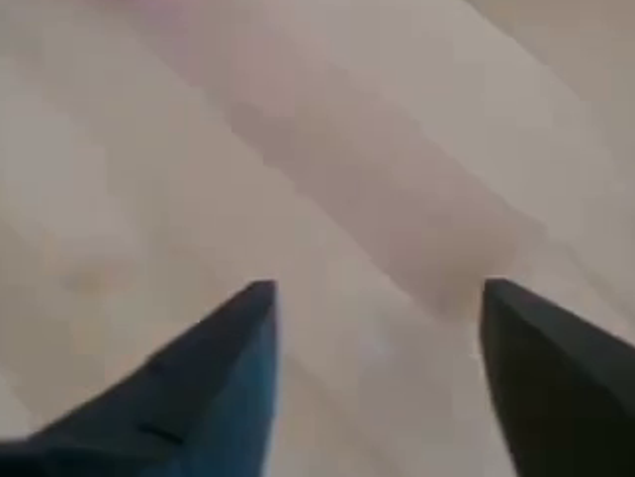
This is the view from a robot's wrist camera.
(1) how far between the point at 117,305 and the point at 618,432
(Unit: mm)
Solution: 223 mm
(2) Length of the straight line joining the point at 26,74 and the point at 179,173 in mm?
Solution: 87 mm
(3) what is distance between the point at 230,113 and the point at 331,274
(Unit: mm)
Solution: 75 mm
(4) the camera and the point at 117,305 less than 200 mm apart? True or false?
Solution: False
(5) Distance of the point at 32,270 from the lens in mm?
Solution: 272 mm
